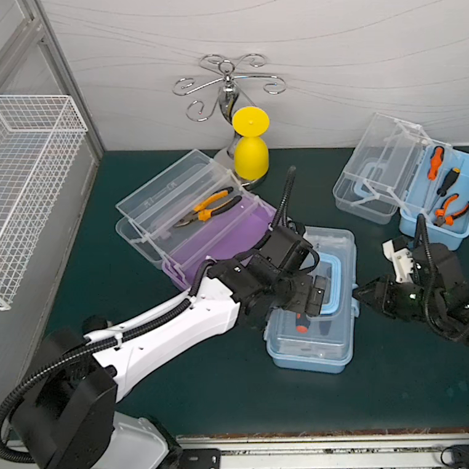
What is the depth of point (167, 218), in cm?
94.7
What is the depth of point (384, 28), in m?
0.983
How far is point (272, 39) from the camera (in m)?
0.997
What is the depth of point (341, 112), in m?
1.162
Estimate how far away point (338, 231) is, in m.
0.946
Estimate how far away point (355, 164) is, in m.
1.187
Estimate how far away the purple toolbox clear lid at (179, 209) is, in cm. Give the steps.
Edges: (132, 248), (226, 170)
Physical size ≈ 26.5 cm
Size in pixels = sqrt((226 - 132)^2 + (248 - 170)^2) = 122 px
Focal length ≈ 450 px
Distance = focal length * physical size / size in pixels = 450 * 26.5 / 122 = 97.7 cm
